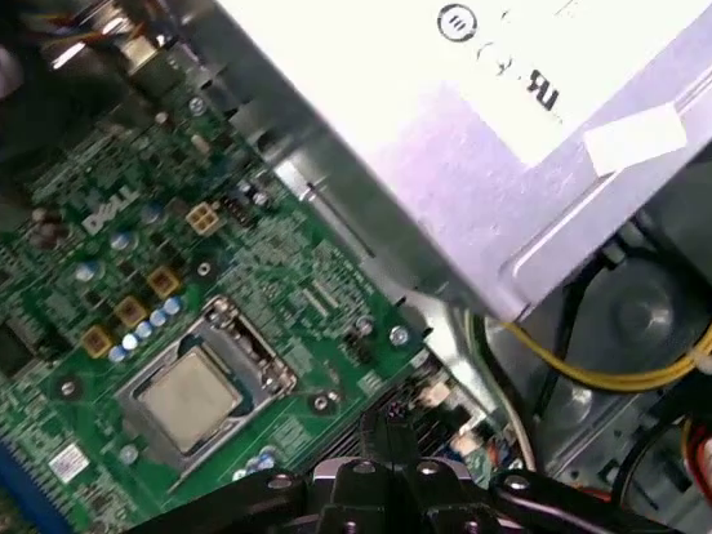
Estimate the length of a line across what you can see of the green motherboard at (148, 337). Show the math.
Real span ≈ 15.9 cm
Endpoints: (13, 453), (302, 206)
Span in pixels = sqrt((302 - 13)^2 + (453 - 206)^2) = 380 px
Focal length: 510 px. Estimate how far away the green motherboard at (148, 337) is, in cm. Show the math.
Distance = focal length * real span / span in pixels = 510 * 15.9 / 380 = 21.3 cm
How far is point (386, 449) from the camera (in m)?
0.122
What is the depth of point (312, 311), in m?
0.218
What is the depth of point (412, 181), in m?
0.079
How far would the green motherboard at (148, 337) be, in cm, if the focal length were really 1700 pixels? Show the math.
Distance = focal length * real span / span in pixels = 1700 * 15.9 / 380 = 71.1 cm
